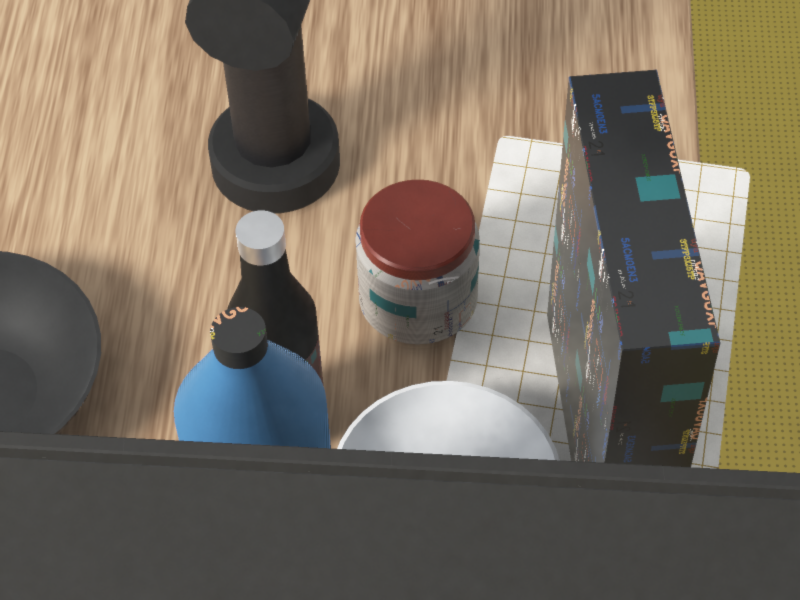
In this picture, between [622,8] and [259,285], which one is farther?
[622,8]

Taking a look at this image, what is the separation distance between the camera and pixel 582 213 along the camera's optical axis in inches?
43.60

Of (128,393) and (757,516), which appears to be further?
(128,393)

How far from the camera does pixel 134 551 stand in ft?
2.661

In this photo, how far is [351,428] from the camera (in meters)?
1.231

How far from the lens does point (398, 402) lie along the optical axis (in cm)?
125.1

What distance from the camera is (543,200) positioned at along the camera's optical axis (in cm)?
139.9

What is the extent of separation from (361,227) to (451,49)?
28.6 centimetres

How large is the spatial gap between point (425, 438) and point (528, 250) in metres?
0.192

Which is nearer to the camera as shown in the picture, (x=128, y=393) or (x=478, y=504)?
(x=478, y=504)

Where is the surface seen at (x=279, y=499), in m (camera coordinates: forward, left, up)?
(0.761, 0.052, -0.085)

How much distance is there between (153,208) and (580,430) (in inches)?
16.06

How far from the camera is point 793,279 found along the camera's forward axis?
7.811 feet

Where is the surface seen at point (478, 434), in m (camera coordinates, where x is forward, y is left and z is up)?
(1.260, -0.056, -0.095)

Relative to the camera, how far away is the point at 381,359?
4.318 ft

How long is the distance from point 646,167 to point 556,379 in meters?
0.270

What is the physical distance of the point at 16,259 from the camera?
4.301 feet
